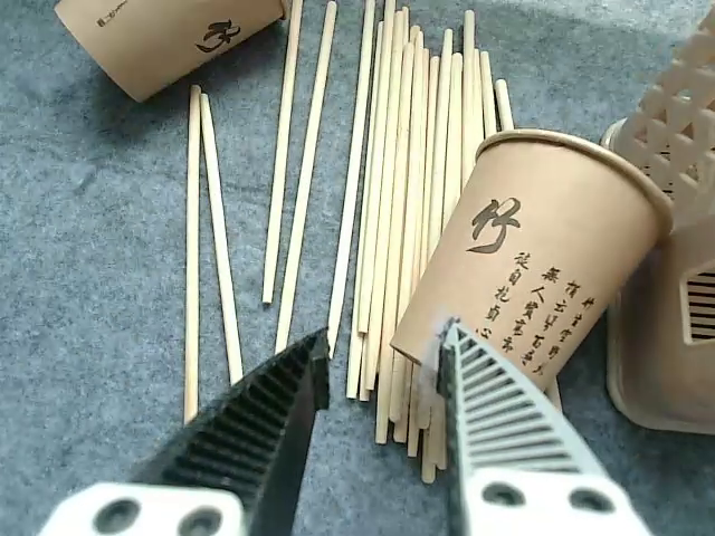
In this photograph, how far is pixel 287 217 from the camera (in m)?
0.24

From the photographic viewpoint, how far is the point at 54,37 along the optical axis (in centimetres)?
27.7

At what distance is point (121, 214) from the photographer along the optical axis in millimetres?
246

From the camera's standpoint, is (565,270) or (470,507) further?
(565,270)

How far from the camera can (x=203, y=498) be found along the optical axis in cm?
7.6

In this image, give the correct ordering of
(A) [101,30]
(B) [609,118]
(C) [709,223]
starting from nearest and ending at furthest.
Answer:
(C) [709,223]
(A) [101,30]
(B) [609,118]

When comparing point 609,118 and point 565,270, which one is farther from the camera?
point 609,118

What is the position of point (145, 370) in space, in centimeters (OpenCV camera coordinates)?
(-9.4, 4.5, 22.5)

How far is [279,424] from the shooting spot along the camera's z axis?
0.10 metres

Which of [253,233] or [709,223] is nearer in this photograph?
[709,223]

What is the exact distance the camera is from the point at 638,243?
0.537 feet

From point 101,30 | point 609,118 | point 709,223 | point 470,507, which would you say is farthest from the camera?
point 609,118

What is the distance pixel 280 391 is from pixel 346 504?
119 mm

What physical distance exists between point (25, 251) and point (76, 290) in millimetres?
35

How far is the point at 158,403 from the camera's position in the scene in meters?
0.22

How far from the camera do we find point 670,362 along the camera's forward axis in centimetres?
16.9

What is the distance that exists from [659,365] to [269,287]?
6.15 inches

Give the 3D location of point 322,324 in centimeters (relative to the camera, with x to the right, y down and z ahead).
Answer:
(-1.6, 2.5, 22.7)

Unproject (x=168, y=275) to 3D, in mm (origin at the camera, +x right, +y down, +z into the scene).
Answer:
(-88, 3, 237)

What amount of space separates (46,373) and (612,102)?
0.972 feet

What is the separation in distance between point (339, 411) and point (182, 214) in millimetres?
120

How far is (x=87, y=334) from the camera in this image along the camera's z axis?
0.23 m

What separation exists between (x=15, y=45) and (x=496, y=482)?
329 millimetres
